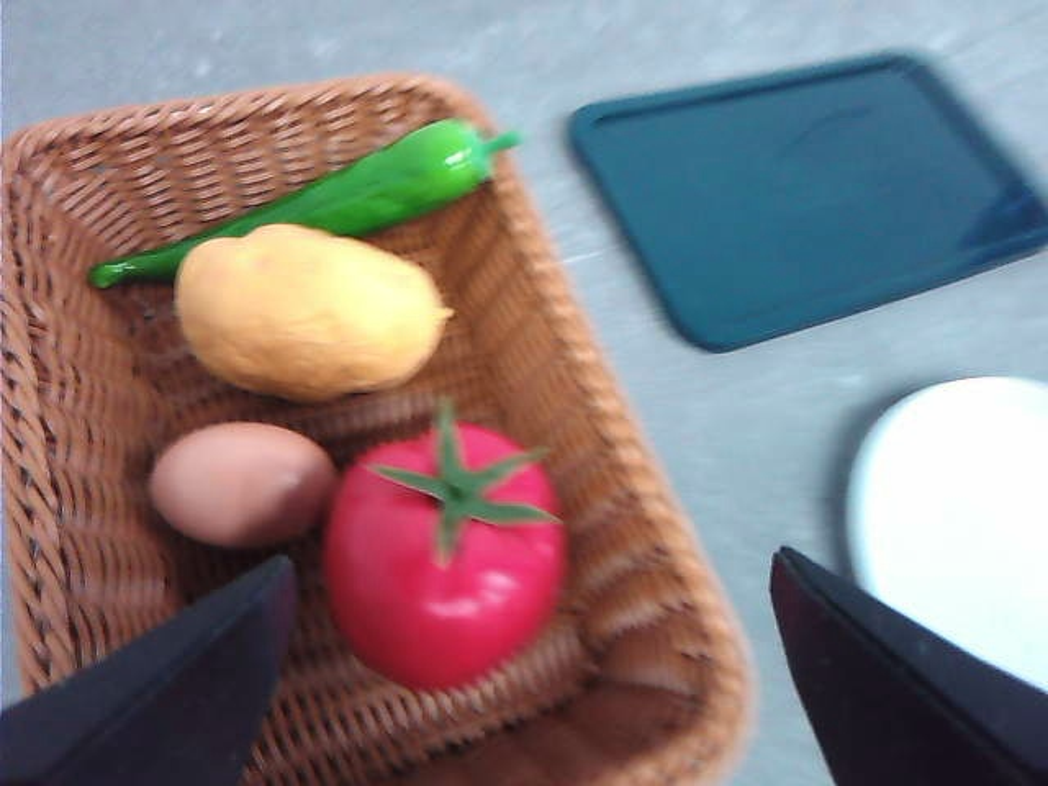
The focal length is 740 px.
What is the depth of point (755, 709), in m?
0.288
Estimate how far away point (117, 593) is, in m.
0.234
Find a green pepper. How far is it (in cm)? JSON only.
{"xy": [434, 164], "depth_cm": 29.3}
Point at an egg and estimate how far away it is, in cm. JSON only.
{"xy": [238, 483], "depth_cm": 24.9}
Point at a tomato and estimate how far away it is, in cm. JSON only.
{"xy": [446, 536], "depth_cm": 21.6}
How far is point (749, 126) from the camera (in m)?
0.434
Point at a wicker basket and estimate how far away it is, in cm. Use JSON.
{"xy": [631, 695], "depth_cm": 25.0}
